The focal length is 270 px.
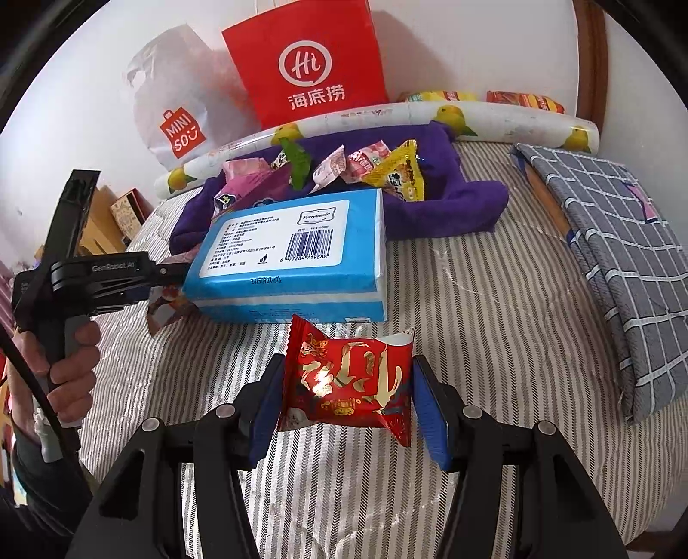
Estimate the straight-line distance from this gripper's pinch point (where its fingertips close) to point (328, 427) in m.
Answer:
0.059

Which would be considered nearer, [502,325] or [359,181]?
[502,325]

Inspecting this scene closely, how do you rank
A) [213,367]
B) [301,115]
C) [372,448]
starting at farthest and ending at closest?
[301,115], [213,367], [372,448]

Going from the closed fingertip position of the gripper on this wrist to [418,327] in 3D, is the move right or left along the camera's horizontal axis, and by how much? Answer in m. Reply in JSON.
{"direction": "right", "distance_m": 0.049}

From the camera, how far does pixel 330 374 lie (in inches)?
4.05

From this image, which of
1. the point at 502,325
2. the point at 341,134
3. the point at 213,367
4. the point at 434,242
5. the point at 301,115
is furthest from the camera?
the point at 301,115

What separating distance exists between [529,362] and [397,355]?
0.114 metres

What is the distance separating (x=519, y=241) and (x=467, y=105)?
244mm

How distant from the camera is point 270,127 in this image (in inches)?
15.49

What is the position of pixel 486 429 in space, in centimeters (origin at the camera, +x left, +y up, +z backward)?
(-4.1, -4.1, -6.4)

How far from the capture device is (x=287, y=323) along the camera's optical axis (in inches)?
8.19

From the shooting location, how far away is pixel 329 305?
178 mm

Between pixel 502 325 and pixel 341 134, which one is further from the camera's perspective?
pixel 341 134

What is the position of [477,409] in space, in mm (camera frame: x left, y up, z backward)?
(-43, -39, -75)

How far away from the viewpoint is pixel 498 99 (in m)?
0.340

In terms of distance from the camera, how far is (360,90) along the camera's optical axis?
0.329 metres

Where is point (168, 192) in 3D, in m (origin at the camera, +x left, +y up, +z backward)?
(0.378, 0.208, -0.431)

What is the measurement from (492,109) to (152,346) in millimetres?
546

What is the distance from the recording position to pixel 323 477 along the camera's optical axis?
0.136 metres

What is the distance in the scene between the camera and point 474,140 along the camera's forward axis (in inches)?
13.10

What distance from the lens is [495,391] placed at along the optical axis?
0.145m

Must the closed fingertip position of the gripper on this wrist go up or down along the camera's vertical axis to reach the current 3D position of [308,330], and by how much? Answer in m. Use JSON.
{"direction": "up", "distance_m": 0.019}

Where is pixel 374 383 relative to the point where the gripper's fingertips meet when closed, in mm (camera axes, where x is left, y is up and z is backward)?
(-9, 1, 30)

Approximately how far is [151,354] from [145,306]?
89 millimetres

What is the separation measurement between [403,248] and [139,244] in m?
0.476

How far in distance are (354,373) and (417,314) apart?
10.2 centimetres

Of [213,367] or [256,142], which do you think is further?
[256,142]
